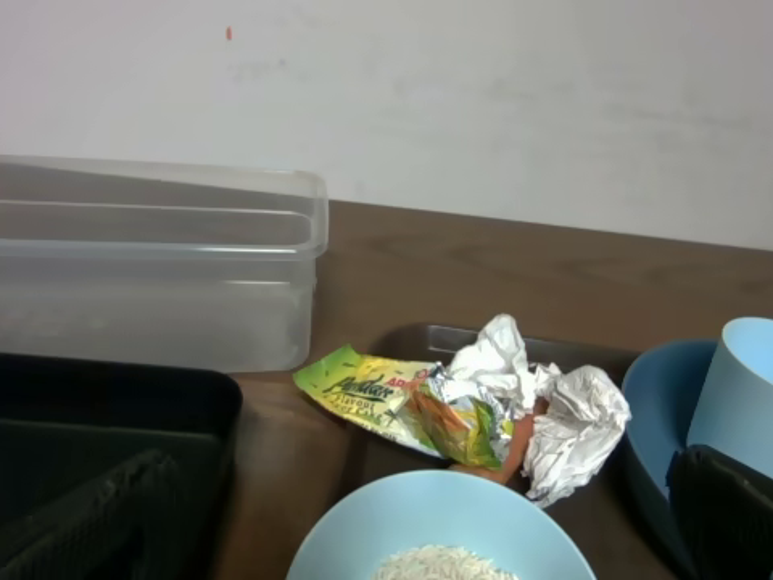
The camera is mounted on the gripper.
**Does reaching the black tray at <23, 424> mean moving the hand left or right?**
left

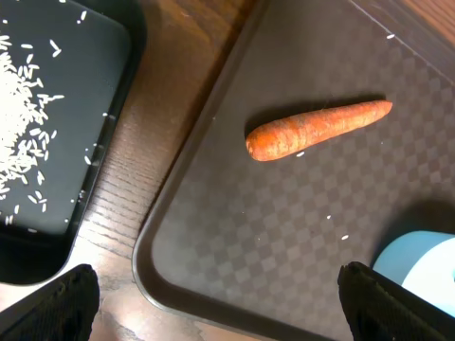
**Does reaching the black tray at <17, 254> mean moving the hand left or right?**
left

